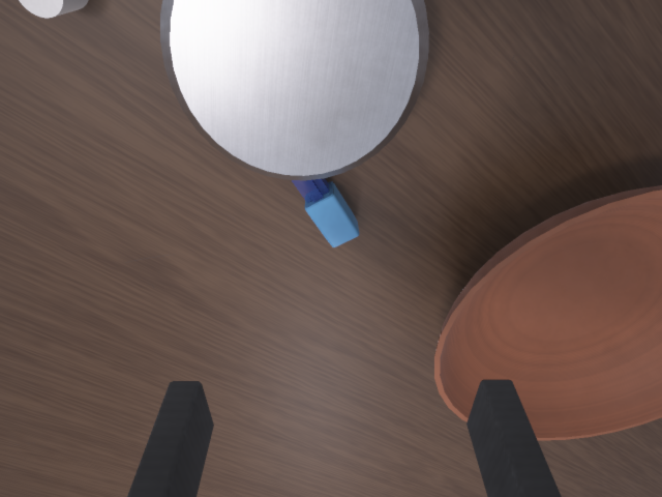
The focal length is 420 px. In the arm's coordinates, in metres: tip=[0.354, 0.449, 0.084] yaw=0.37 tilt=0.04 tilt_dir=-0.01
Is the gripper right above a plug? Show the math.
Plug: pixel (328, 210)
Where the gripper would land: (326, 191)
Gap right in the picture ≈ 0.000 m
Gap up in the picture ≈ -0.008 m
Picture right, in the arm's axes = (cos(yaw), sin(yaw)) = (cos(0.37), sin(0.37)) = (0.932, 0.362)
Picture up, in the arm's axes = (-sin(yaw), cos(yaw)) = (-0.362, 0.932)
Move = gap right × picture right + gap up × picture up = 0.000 × (0.932, 0.362) + (-0.008) × (-0.362, 0.932) = (0.003, -0.007) m
Target = tip + move = (0.354, 0.449) + (0.003, -0.007) = (0.357, 0.442) m
Distance to move = √(0.003² + (-0.007)²) = 0.008 m
Lined up (within 0.02 m)? 0.008 < 0.02, so yes
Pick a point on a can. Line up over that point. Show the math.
Can: pixel (296, 78)
Where the gripper would land: (326, 191)
Gap right in the picture ≈ -0.010 m
Gap up in the picture ≈ 0.055 m
Picture right, in the arm's axes = (cos(yaw), sin(yaw)) = (cos(0.37), sin(0.37)) = (0.932, 0.362)
Picture up, in the arm's axes = (-sin(yaw), cos(yaw)) = (-0.362, 0.932)
Move = gap right × picture right + gap up × picture up = -0.010 × (0.932, 0.362) + 0.055 × (-0.362, 0.932) = (-0.029, 0.048) m
Target = tip + move = (0.354, 0.449) + (-0.029, 0.048) = (0.325, 0.497) m
Distance to move = √((-0.029)² + 0.048²) = 0.056 m
Already lined up (within 0.02 m)? 0.056 ≥ 0.02, so no
